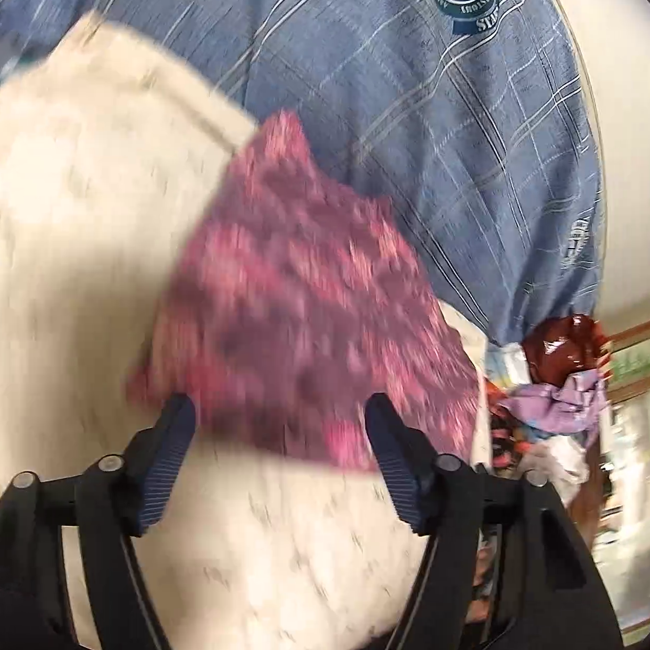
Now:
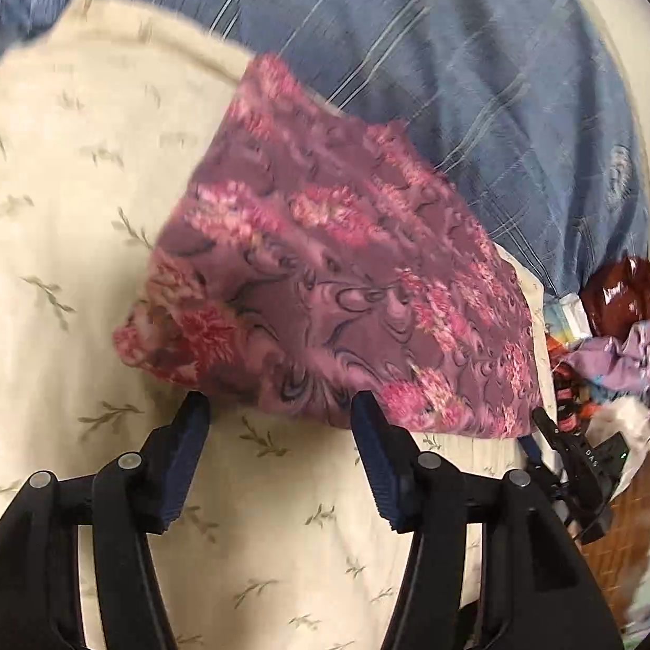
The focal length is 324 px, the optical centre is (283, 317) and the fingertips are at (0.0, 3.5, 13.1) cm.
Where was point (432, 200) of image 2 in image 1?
[396, 272]
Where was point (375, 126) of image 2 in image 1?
[363, 199]
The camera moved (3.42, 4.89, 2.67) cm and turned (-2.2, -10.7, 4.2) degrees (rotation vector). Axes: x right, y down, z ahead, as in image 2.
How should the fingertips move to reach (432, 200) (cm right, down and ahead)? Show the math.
Same point in image 1: (396, 272)
Lens distortion: too large to triangulate
Depth: about 26.8 cm
Right of the camera: about 14.1 cm
Down from the camera: about -11.1 cm
Offset = (right, down, depth) - fingertips = (14.1, -11.1, 26.8) - (0.0, 3.5, 13.1) = (14.1, -14.6, 13.7) cm
Between the fingers? no
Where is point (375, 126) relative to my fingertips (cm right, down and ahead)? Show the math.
Same point in image 1: (363, 199)
Lens distortion: too large to triangulate
Depth: about 24.5 cm
Right of the camera: about 8.3 cm
Down from the camera: about -17.1 cm
Offset = (right, down, depth) - fingertips = (8.3, -17.1, 24.5) - (0.0, 3.5, 13.1) = (8.3, -20.6, 11.4) cm
Between the fingers? no
